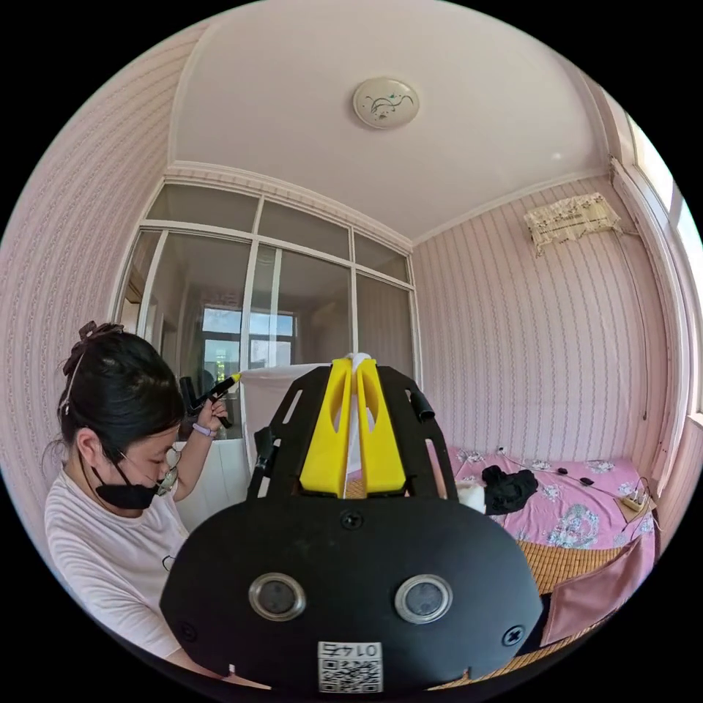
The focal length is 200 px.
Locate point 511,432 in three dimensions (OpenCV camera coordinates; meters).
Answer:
(1.399, 0.646, 1.415)

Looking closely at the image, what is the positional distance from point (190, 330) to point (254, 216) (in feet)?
3.019

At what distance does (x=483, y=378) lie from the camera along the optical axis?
1654mm

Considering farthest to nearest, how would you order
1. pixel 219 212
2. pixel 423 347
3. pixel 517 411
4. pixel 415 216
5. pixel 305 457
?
pixel 423 347
pixel 415 216
pixel 517 411
pixel 219 212
pixel 305 457

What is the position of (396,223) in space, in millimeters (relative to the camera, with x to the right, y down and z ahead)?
(455, -1391, 1826)

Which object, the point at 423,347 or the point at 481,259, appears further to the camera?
the point at 423,347

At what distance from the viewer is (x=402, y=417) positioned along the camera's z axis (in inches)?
3.09

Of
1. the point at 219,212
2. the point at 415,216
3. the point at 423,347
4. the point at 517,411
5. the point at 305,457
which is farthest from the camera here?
the point at 423,347

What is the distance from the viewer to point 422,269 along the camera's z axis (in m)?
2.089

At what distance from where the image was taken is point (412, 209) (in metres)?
1.602

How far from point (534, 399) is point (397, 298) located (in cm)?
162.4

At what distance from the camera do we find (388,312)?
6.512ft

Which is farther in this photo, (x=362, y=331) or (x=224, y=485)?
(x=362, y=331)

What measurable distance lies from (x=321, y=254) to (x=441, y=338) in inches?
55.06

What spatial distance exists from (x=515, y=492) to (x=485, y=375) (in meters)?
1.061

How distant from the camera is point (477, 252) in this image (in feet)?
5.226

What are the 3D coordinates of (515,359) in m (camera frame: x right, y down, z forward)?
(1.389, 0.003, 1.420)

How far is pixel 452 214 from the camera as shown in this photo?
1.599m

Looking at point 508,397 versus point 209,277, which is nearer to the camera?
point 209,277

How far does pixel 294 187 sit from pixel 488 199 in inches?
67.96

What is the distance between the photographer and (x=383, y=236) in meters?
1.882

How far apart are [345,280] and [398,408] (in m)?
1.704

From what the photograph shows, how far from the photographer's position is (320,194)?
1.404m
